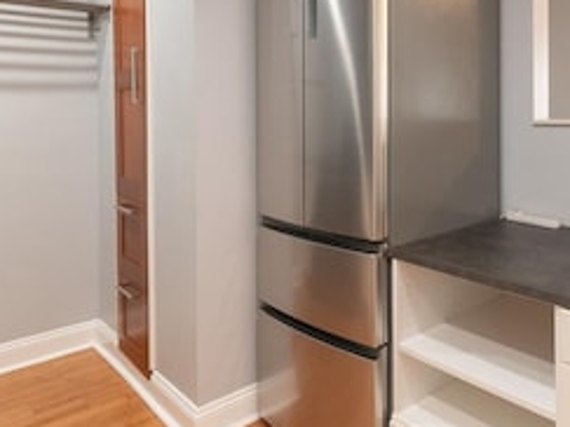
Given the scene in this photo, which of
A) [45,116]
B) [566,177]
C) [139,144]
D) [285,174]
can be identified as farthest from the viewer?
[45,116]

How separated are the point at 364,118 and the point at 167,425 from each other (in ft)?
5.05

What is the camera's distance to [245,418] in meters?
2.39

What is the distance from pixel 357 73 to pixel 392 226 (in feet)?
1.65

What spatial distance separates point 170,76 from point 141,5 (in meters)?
0.42

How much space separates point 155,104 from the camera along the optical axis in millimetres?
2416

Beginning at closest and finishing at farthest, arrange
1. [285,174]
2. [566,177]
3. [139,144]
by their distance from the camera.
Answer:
[566,177] → [285,174] → [139,144]

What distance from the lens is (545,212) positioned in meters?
1.77

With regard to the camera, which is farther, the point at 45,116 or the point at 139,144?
the point at 45,116

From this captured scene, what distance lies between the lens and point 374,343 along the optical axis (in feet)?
5.57

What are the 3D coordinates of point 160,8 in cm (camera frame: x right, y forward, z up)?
(-48, 227, 87)

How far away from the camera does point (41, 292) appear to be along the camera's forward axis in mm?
3250

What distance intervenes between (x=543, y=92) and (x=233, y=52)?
4.07 feet

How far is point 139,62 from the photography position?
99.7 inches

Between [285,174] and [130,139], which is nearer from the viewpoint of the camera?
[285,174]

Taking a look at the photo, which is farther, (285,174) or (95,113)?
(95,113)

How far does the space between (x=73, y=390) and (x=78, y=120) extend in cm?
130

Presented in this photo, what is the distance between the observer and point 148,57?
2424 millimetres

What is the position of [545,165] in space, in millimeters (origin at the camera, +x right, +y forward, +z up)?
(972, 1739, 166)

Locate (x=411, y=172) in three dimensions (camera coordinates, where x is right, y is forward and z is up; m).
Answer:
(0.42, 1.67, 0.14)

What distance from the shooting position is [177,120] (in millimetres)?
2247

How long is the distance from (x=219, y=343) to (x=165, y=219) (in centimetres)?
55

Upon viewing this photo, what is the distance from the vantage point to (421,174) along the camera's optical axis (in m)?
1.69
